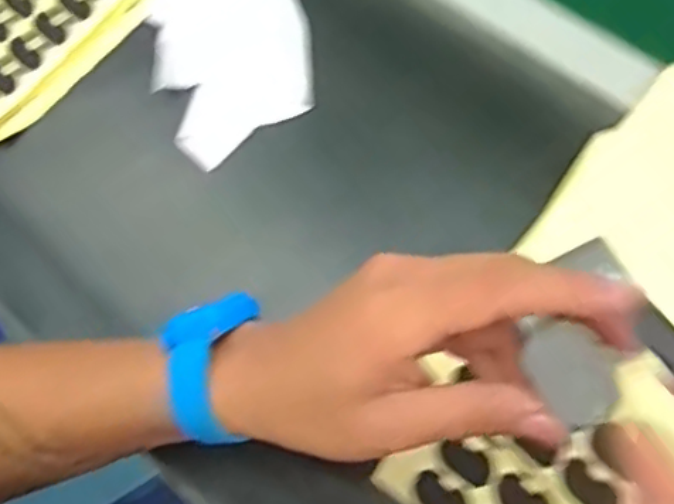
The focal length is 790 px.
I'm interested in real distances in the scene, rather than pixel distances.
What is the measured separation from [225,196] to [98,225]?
78 millimetres

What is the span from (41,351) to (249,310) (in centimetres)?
10.4

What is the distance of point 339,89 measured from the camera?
1.502 feet

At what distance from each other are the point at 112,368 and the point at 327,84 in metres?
0.207

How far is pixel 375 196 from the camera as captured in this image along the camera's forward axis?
0.463m

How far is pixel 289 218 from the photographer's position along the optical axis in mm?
465

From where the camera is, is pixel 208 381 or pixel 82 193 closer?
pixel 208 381

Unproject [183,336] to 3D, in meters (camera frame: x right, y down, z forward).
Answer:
(-0.063, 0.033, 0.326)

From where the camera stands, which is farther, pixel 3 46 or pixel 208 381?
pixel 3 46

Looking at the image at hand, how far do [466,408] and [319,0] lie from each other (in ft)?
0.935

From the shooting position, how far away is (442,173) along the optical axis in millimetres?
457

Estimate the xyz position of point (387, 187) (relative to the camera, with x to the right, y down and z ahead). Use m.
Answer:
(0.029, -0.039, 0.462)

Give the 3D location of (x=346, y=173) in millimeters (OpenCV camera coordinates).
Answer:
(5, -47, 462)

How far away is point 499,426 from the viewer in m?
0.274

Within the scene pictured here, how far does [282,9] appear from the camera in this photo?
1.535ft

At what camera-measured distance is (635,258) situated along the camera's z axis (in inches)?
16.28

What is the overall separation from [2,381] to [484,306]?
0.753 feet

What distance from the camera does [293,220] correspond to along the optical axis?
0.465 metres

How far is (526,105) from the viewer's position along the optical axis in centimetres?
44.6

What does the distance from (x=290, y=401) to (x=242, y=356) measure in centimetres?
3.0
